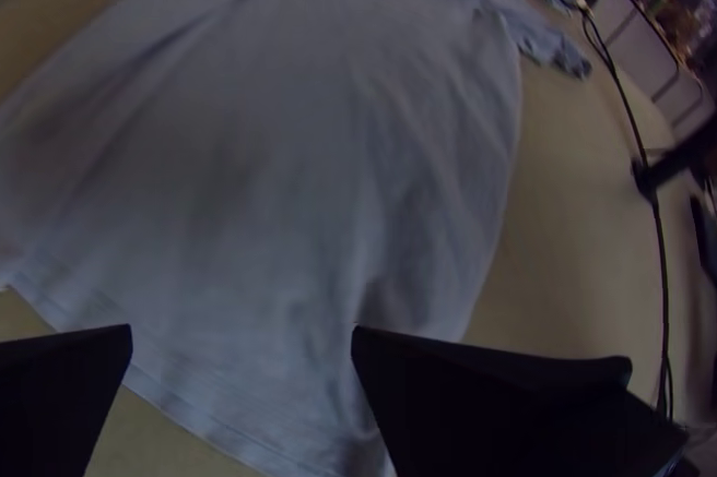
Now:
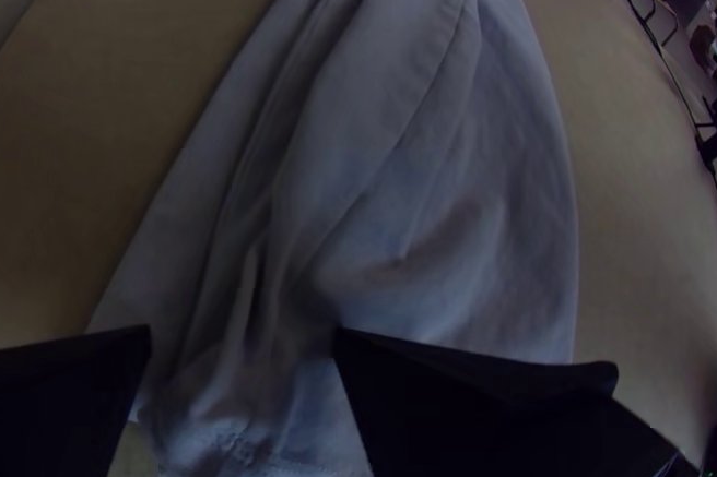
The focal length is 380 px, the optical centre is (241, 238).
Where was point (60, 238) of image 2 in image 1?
out of view
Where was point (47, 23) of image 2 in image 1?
[3, 20]
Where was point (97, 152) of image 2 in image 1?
out of view
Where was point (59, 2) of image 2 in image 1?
[15, 6]
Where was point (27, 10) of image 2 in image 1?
out of view
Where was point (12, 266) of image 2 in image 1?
out of view
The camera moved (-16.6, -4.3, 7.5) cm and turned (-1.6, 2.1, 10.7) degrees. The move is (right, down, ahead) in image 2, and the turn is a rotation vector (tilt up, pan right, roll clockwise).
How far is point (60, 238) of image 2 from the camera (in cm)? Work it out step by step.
Match in image 1: out of view, so can't triangulate
Depth ≈ 14.2 cm
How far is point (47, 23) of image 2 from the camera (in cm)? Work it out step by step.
Match in image 1: (3, 20)
Lens distortion: too large to triangulate
Depth ≈ 18.7 cm
